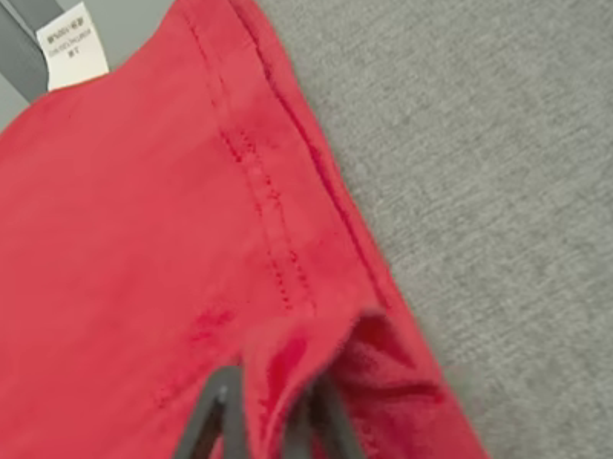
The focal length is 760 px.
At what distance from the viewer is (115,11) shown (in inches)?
24.66

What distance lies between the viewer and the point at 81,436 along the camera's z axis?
0.158m

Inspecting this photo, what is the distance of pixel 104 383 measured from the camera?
0.166 m

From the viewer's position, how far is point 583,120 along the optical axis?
0.158 m

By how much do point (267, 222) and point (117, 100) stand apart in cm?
11.6

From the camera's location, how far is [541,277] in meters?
0.136

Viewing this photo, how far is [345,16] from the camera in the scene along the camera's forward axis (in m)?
0.233

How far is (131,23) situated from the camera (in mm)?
635

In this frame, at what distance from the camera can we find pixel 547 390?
122mm

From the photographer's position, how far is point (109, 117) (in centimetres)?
25.7

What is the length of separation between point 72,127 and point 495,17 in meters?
0.148

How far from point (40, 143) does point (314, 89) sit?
11.6cm

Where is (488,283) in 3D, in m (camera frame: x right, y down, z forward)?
(0.033, 0.010, 0.141)

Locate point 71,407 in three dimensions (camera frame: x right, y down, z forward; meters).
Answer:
(-0.054, 0.041, 0.166)

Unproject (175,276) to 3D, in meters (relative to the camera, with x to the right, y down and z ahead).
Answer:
(-0.031, 0.011, 0.177)
